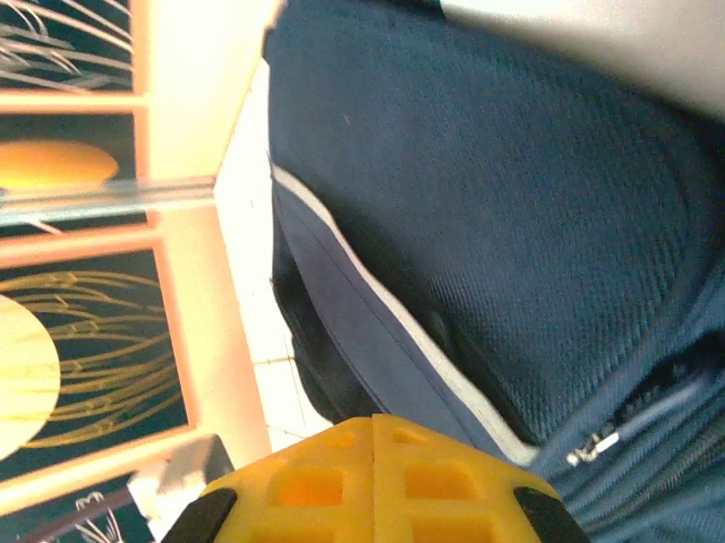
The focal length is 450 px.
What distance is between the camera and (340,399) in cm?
27.2

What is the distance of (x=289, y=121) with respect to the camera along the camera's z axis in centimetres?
26.1

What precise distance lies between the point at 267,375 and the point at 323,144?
489 mm

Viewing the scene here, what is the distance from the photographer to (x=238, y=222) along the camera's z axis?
644 mm

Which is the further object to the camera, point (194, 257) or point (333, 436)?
point (194, 257)

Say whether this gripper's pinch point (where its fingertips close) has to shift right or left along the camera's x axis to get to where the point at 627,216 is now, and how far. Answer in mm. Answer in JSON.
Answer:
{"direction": "right", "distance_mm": 61}

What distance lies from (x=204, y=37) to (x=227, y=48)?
27mm

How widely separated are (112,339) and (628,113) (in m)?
0.78

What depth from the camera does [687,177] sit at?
0.311 feet

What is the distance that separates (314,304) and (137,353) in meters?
0.57

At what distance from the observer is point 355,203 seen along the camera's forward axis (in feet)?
0.71

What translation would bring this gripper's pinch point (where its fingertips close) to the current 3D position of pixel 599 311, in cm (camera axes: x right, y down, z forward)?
(6.0, -2.5, 2.4)

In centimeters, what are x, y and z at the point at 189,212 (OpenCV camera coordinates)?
(-31.1, -11.6, 80.5)

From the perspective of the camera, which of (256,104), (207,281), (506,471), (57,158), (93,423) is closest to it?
(506,471)

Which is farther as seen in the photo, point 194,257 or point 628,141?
point 194,257

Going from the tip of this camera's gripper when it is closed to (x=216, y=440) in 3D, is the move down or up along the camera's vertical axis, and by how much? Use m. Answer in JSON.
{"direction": "down", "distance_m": 0.050}

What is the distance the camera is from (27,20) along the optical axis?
388 millimetres

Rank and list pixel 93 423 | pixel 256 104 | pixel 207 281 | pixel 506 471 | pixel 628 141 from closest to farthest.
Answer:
1. pixel 506 471
2. pixel 628 141
3. pixel 256 104
4. pixel 93 423
5. pixel 207 281

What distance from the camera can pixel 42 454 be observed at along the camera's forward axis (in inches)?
25.56

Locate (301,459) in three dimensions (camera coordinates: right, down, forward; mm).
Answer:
(-10, 30, 72)

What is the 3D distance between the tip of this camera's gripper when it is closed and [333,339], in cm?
17.0

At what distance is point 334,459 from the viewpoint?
72 millimetres

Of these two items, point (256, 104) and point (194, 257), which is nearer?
point (256, 104)

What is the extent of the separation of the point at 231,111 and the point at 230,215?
0.529ft

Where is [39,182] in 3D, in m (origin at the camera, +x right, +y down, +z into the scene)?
(-0.486, -0.141, 0.666)

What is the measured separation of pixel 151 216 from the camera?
77.7cm

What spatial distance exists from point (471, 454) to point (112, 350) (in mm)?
769
